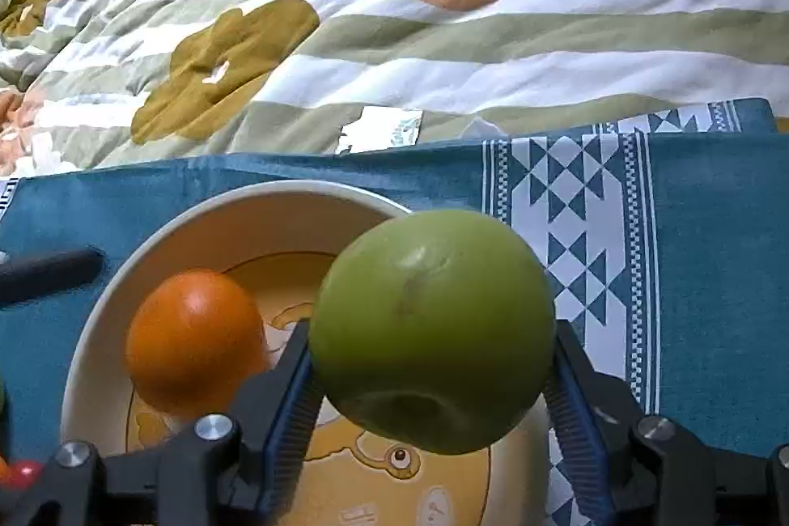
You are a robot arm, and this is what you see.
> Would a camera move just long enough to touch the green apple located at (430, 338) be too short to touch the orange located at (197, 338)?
yes
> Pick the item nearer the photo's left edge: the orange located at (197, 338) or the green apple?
the orange
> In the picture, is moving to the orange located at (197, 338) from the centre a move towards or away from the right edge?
away from
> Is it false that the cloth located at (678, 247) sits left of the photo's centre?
yes
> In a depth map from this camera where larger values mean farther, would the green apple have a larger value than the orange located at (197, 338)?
no
